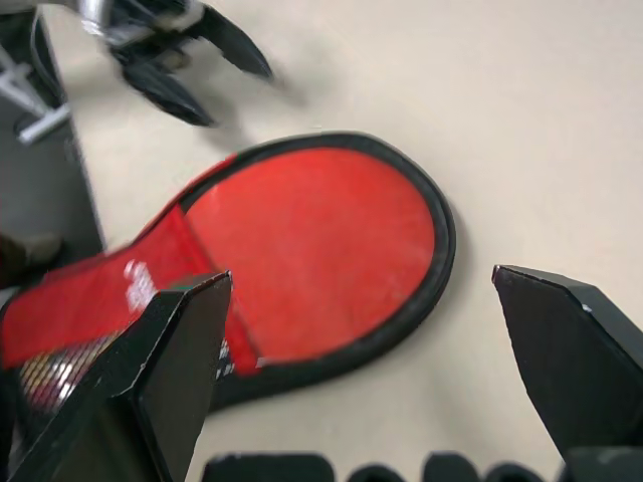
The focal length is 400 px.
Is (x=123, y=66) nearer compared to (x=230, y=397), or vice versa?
(x=230, y=397)

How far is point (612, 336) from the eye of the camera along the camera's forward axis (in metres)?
0.06

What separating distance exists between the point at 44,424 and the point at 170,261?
10.3 centimetres

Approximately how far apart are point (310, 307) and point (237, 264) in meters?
0.05

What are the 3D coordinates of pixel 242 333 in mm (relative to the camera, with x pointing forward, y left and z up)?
(220, 40, -52)

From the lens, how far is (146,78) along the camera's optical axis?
27.8cm

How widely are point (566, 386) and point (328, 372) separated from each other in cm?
14.7

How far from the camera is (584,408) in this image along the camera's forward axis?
6.8cm

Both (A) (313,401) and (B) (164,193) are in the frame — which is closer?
(A) (313,401)

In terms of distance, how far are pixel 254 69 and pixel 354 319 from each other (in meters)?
0.21

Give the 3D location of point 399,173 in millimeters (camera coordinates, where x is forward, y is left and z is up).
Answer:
(272, -57, 46)

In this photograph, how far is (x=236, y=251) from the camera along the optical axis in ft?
0.82

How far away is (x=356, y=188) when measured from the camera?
10.57 inches

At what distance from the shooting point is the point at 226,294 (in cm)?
10.2

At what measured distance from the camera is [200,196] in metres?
0.27

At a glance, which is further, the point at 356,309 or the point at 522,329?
the point at 356,309

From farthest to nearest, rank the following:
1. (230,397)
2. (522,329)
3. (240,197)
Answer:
(240,197) > (230,397) > (522,329)

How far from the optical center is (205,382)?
0.271 ft

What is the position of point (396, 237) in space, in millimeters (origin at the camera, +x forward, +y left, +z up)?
(247, -50, 2)

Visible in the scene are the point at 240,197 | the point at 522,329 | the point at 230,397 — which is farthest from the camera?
the point at 240,197

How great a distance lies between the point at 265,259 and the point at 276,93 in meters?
0.17

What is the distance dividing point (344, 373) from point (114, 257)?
0.517ft

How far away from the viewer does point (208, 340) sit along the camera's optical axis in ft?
0.28
